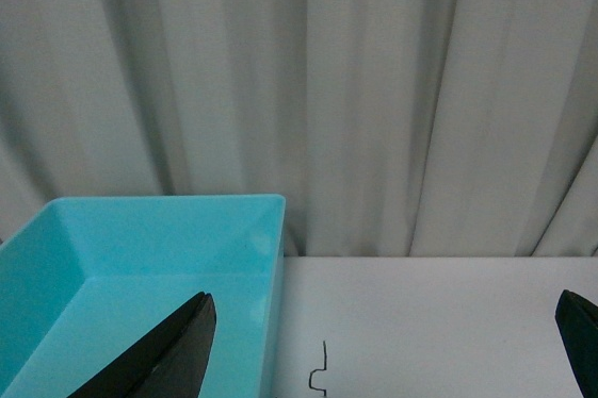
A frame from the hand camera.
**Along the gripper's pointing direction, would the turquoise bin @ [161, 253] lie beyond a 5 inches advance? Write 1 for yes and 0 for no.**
1

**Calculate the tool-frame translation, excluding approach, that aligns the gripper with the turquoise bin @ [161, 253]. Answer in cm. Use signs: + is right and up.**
[-20.5, -20.9]

